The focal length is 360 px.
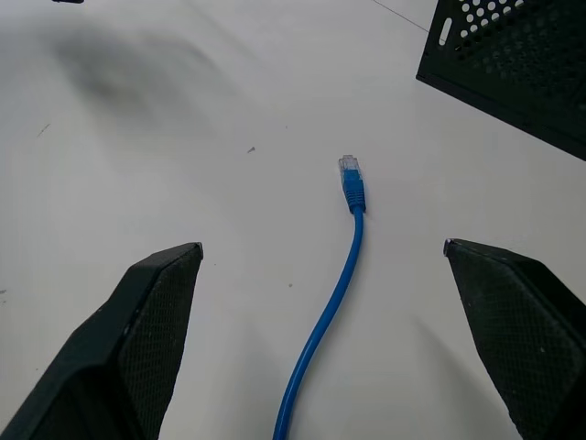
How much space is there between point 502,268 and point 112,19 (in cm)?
40.4

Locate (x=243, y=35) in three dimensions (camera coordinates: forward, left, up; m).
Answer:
(0.333, 0.042, 0.171)

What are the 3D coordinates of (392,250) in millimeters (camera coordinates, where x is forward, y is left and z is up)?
(187, -53, -16)

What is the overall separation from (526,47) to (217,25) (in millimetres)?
260

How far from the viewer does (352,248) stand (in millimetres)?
179

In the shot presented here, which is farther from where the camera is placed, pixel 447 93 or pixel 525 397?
pixel 447 93

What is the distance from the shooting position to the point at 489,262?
0.265ft

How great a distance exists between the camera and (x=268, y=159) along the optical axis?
23.3cm

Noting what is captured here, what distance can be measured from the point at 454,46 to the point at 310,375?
9.85 inches

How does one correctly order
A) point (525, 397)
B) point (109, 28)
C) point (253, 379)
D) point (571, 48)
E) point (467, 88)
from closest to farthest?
1. point (525, 397)
2. point (253, 379)
3. point (571, 48)
4. point (467, 88)
5. point (109, 28)

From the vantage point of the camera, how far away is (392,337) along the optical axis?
15.3cm

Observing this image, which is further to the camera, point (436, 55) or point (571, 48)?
point (436, 55)

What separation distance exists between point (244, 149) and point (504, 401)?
0.198m

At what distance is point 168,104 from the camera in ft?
0.878

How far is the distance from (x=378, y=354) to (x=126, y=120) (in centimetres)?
22.5

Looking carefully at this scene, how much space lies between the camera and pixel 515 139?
0.839 ft

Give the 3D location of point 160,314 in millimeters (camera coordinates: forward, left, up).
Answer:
(72, 26, -19)

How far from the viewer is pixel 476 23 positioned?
9.60 inches

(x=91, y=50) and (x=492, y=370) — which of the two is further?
(x=91, y=50)

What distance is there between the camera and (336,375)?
0.474 feet

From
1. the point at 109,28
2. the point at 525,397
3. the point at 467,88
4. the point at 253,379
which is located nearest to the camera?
the point at 525,397

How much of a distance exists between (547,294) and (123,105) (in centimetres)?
28.1

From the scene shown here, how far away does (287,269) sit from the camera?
178mm
